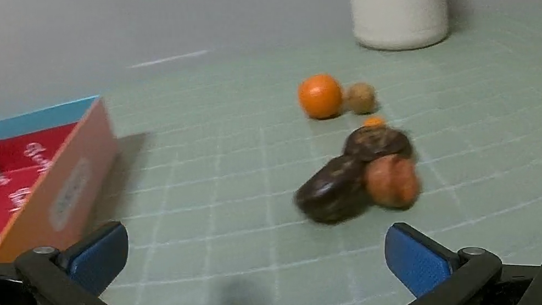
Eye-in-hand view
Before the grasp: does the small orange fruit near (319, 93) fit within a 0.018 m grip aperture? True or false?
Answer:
False.
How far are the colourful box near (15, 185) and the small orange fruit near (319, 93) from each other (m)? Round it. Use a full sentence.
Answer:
From the colourful box near (15, 185) to the small orange fruit near (319, 93) it is 0.30 m.
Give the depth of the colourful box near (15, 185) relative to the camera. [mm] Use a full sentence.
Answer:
The distance from the camera to the colourful box near (15, 185) is 352 mm.
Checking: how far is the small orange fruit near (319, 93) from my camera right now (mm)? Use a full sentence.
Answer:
In camera coordinates, the small orange fruit near (319, 93) has a depth of 349 mm.
